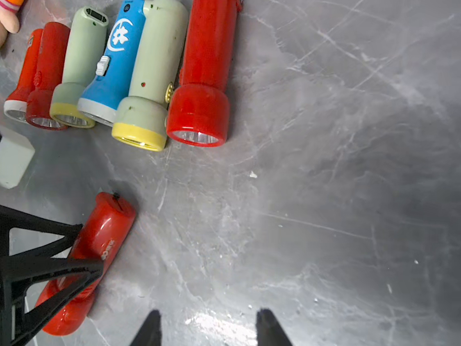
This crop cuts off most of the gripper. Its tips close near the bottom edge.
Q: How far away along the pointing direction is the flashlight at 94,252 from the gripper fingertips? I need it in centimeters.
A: Close to 12.2cm.
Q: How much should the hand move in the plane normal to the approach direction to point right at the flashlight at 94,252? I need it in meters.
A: Shift 0.096m left and 0.082m down.
